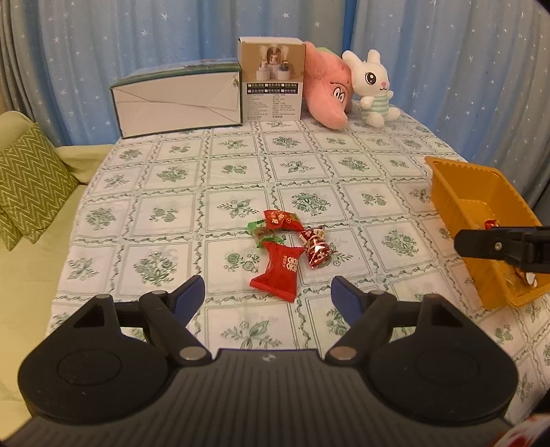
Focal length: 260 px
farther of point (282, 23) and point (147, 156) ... Point (282, 23).
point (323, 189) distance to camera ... 38 centimeters.
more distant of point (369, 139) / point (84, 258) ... Point (369, 139).
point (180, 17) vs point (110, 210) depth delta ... 27 centimeters.
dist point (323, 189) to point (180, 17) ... 74 centimeters.
